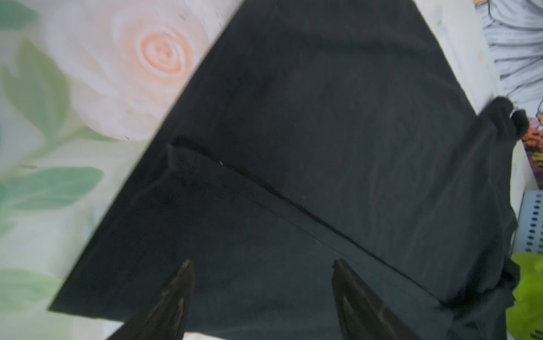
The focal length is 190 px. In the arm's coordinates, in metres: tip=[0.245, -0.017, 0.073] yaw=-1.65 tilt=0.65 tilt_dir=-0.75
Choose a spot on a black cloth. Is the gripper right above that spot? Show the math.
Black cloth: at (323, 151)
Going straight down, the gripper lands at: (229, 235)
Offset right in the picture ~ 0.094 m
Offset up in the picture ~ 0.066 m
Picture right, in the arm's axes = (cos(yaw), sin(yaw)) = (cos(-1.65), sin(-1.65)) = (-0.079, -0.997)
Picture up, in the arm's axes = (-sin(yaw), cos(yaw)) = (0.997, -0.079)
Move = offset right * picture right + offset up * picture up = 0.094 * (-0.079, -0.997) + 0.066 * (0.997, -0.079) = (0.058, -0.099) m
Goal = tip + move = (0.245, -0.017) + (0.058, -0.099) = (0.303, -0.116) m
Distance to move = sqrt(0.058**2 + (-0.099)**2) = 0.115 m
Lined up (within 0.02 m)? 0.115 >= 0.02, so no
